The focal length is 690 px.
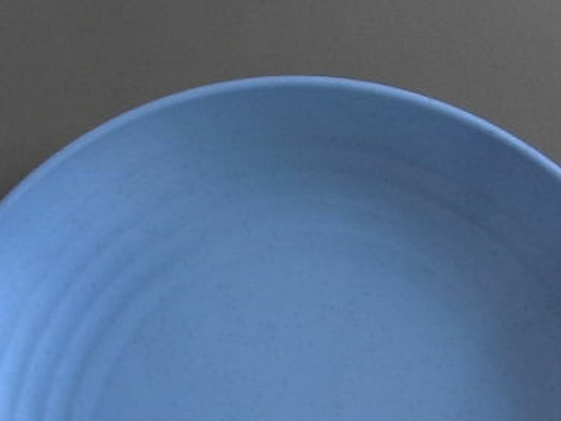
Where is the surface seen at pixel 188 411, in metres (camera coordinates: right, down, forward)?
(-0.028, 0.062, 0.214)

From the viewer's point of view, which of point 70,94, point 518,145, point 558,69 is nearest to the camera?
point 518,145

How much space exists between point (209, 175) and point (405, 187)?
0.059m

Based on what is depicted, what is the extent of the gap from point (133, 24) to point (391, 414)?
0.148m

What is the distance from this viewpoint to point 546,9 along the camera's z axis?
0.675 ft

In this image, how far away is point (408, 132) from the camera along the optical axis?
0.189 meters

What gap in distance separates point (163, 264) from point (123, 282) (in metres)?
0.014

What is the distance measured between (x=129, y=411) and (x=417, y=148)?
0.395ft

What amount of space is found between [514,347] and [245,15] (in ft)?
0.432

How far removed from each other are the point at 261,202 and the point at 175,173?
0.089 feet

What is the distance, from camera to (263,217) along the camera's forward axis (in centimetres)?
21.3

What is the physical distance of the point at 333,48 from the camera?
217mm

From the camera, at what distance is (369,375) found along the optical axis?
0.203 m

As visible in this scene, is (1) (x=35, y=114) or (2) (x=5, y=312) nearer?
(2) (x=5, y=312)

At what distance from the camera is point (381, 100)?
0.185m

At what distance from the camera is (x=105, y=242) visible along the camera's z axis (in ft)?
0.722

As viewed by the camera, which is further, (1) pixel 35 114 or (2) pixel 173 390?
(1) pixel 35 114

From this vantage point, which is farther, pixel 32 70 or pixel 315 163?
pixel 32 70

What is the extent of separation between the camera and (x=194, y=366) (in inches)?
8.45

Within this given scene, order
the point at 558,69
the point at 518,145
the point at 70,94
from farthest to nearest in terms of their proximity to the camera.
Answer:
1. the point at 70,94
2. the point at 558,69
3. the point at 518,145

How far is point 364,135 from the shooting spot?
195 millimetres

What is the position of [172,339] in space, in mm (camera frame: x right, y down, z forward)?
(-34, 40, 217)

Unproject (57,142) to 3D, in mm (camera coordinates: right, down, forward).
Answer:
(-72, -22, 233)
